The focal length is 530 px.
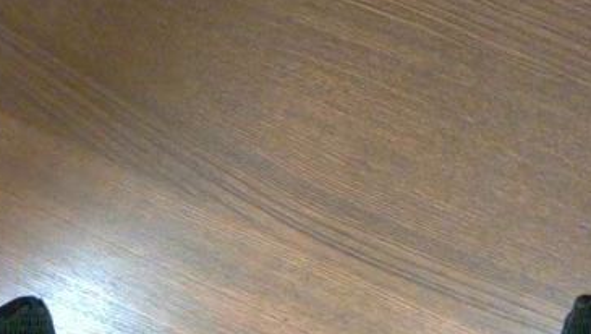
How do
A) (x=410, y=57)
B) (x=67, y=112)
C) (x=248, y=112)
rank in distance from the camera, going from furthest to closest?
(x=67, y=112) → (x=248, y=112) → (x=410, y=57)

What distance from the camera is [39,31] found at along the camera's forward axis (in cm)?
39.6

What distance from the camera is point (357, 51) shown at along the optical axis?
35.4cm

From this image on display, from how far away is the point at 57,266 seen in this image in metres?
0.42

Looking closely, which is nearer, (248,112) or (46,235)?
(248,112)

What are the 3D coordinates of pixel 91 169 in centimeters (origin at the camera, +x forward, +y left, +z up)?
(40.2, 15.3, -0.1)

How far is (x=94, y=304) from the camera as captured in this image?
41.6 cm

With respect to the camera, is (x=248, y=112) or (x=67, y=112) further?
(x=67, y=112)

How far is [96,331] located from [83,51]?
215mm

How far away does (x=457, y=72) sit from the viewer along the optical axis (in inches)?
13.53

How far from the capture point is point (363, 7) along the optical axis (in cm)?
35.0

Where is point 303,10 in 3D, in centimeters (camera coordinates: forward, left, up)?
(35.8, -0.6, 10.8)

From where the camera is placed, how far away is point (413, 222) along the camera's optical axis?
1.187 ft

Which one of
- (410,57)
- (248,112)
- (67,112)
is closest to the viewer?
(410,57)

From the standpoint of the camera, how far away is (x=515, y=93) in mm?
339

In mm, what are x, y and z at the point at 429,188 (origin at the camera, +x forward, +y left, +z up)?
(357, -92, -15)

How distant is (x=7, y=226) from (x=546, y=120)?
1.333 ft

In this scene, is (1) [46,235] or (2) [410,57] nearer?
(2) [410,57]

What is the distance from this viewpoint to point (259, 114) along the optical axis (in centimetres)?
37.2

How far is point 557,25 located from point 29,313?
13.40 inches

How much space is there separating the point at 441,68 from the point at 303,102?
0.10m

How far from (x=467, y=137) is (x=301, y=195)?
120 millimetres

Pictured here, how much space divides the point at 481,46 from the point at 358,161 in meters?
0.11
